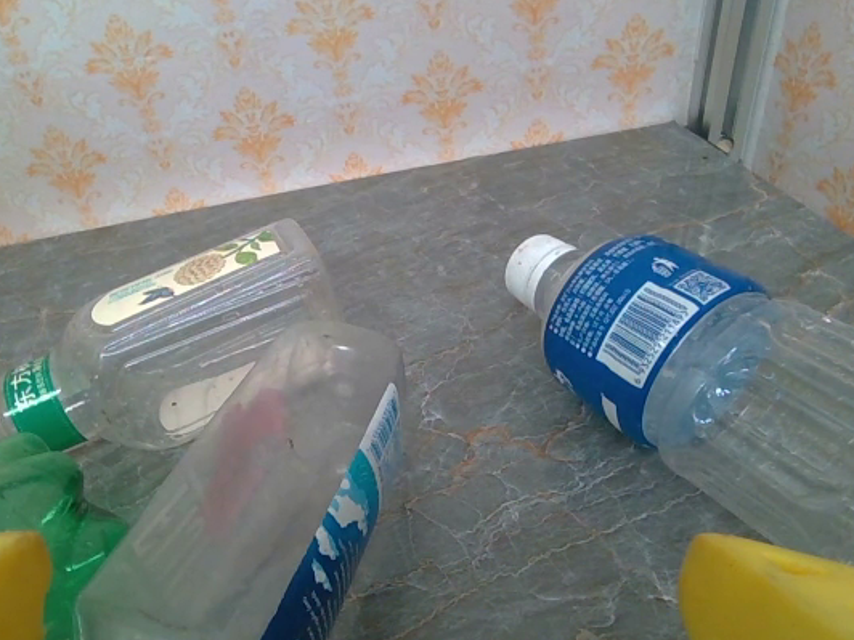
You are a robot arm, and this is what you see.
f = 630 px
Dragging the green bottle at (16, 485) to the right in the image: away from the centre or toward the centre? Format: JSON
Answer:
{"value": "toward the centre"}
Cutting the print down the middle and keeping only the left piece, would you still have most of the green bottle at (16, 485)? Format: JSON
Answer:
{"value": "yes"}
